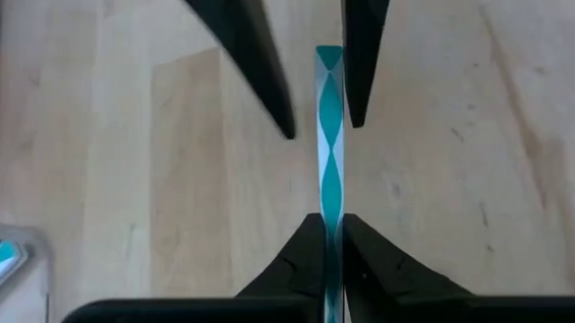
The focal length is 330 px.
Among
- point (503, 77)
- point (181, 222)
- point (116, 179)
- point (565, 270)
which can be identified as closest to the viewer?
point (565, 270)

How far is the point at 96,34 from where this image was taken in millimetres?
235

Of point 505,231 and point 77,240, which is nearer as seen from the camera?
point 505,231

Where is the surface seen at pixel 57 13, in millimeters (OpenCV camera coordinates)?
(-173, -112, 254)

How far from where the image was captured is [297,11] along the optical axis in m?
0.189

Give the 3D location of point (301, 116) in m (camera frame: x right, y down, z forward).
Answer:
(0.007, -0.023, 0.172)

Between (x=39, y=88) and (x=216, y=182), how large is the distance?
16.4cm

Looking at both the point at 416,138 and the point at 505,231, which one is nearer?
the point at 505,231

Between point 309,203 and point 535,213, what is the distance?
0.311ft

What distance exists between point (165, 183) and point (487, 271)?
0.164 metres

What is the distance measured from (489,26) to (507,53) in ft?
0.053

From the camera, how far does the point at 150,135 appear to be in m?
0.199

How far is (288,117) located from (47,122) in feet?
0.655

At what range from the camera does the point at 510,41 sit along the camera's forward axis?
0.149 metres

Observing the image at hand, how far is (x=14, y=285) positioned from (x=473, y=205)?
259 millimetres

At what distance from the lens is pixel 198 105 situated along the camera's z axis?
0.193 m

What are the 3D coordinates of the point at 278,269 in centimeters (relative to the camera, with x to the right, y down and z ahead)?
(-0.2, 2.2, 6.8)

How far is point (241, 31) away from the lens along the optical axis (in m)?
0.097

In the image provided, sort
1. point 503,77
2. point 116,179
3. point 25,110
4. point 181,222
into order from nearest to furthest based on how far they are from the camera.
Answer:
1. point 503,77
2. point 181,222
3. point 116,179
4. point 25,110

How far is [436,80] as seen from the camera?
15.5cm

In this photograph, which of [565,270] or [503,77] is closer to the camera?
[565,270]

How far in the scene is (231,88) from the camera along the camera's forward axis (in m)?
0.189

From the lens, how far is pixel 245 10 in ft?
0.307
